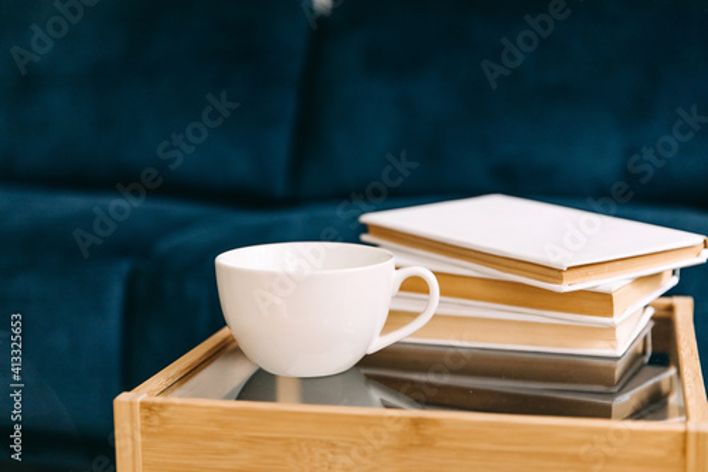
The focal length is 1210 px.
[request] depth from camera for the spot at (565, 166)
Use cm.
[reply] 102.3 centimetres
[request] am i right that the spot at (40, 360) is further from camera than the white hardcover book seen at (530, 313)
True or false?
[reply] True
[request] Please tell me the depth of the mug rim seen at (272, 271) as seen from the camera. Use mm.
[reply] 682 millimetres
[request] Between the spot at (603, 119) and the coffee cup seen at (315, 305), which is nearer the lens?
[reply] The coffee cup seen at (315, 305)
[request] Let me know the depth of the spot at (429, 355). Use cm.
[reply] 77.7 centimetres
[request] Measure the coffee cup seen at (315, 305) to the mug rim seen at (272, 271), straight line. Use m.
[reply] 0.031 metres
